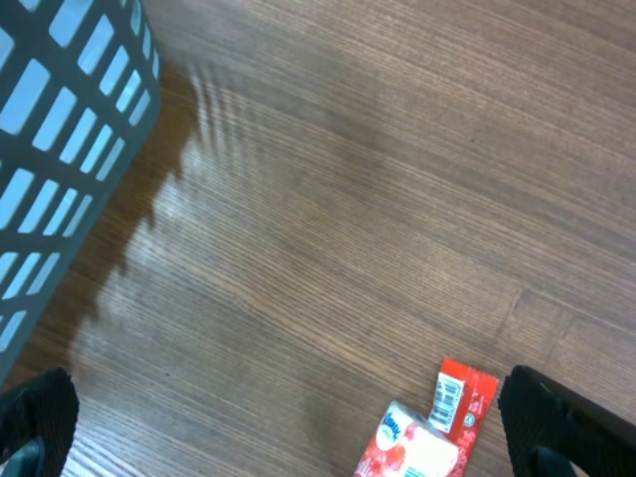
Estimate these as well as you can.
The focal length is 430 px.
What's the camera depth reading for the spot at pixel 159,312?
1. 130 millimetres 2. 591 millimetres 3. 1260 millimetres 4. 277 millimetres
4. 277 millimetres
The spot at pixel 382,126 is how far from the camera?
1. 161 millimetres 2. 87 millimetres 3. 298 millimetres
3. 298 millimetres
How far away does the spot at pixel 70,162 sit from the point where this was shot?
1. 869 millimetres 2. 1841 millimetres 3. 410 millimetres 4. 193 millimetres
4. 193 millimetres
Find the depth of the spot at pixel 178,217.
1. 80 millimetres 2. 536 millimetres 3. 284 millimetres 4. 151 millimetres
3. 284 millimetres
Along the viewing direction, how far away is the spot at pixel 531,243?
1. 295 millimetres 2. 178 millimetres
1. 295 millimetres
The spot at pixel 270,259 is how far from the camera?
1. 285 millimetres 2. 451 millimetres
1. 285 millimetres
